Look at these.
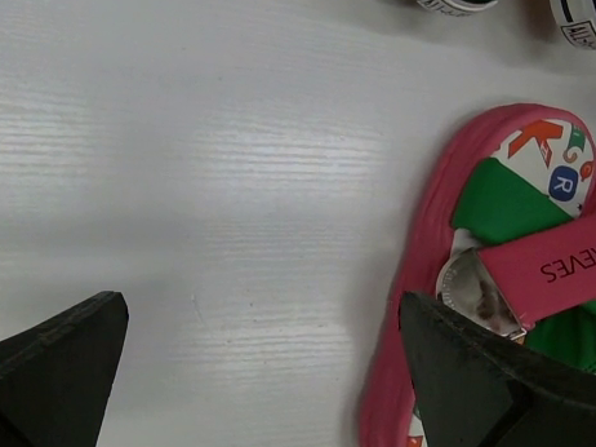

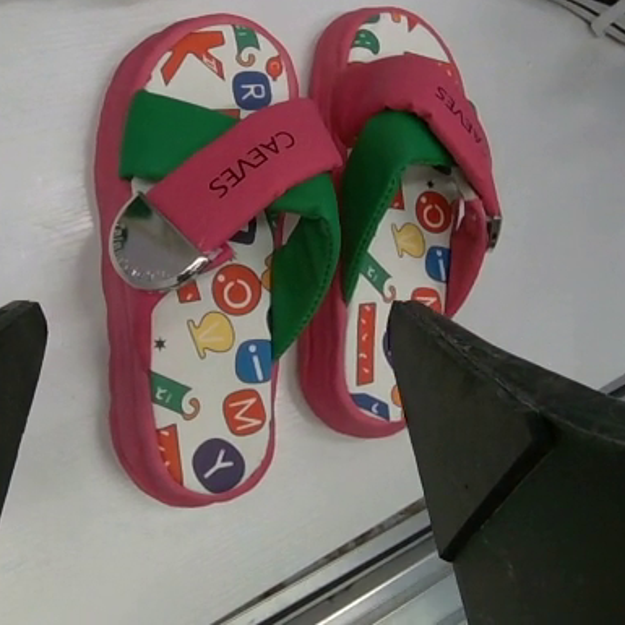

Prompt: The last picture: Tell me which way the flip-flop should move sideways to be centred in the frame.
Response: right

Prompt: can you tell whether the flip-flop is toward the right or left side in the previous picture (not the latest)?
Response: right

